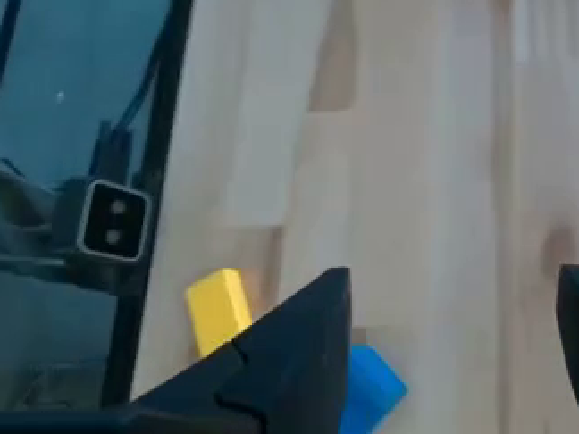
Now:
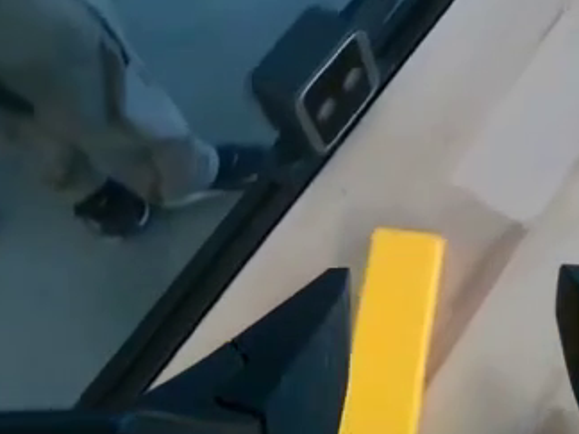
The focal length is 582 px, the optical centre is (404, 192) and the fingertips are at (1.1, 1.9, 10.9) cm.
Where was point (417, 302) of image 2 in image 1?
[230, 321]
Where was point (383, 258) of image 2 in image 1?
[199, 306]
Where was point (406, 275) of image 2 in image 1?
[218, 310]
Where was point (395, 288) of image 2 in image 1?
[214, 320]
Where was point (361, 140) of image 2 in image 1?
[164, 234]
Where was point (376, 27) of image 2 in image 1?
[125, 160]
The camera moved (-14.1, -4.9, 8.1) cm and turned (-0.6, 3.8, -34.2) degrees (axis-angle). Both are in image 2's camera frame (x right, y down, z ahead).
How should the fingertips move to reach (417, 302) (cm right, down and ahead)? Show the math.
Match in image 1: (230, 321)
Lens distortion: small
With the camera's turn undone = (230, 321) rotated by (0.6, -3.8, 34.2) degrees = (147, 184)
Disparity in x = 147 - 417 = -270 px
Pixels from centre = 147 - 404 = -257 px
Depth = (focal length * move right - pixels from centre * move ahead) / disparity = (582 * (-14.1) - (-257) * 8.1) / (-270) = (-8206.2 - (-2081.7)) / (-270) = -6124.5 / (-270) = 22.7 cm
Right of the camera = (x - centre x) * depth / focal length = (417 - 404) * 22.7 / 582 = 0.5 cm
Down from the camera = (y - centre y) * depth / focal length = (302 - 192) * 22.7 / 582 = 4.3 cm
Offset = (right, down, depth) - fingertips = (0.5, 4.3, 22.7) - (1.1, 1.9, 10.9) = (-0.6, 2.4, 11.8) cm
Between the fingers? no
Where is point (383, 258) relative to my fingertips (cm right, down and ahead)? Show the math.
Match in image 1: (199, 306)
Lens distortion: small
With the camera's turn undone = (199, 306) rotated by (0.6, -3.8, 34.2) degrees = (129, 153)
Disparity in x = 129 - 383 = -254 px
Pixels from centre = 129 - 404 = -275 px
Depth = (focal length * move right - pixels from centre * move ahead) / disparity = (582 * (-14.1) - (-275) * 8.1) / (-254) = (-8206.2 - (-2227.5)) / (-254) = -5978.7 / (-254) = 23.5 cm
Right of the camera = (x - centre x) * depth / focal length = (383 - 404) * 23.5 / 582 = -0.8 cm
Down from the camera = (y - centre y) * depth / focal length = (258 - 192) * 23.5 / 582 = 2.7 cm
Offset = (right, down, depth) - fingertips = (-0.8, 2.7, 23.5) - (1.1, 1.9, 10.9) = (-1.9, 0.8, 12.6) cm
Between the fingers? no
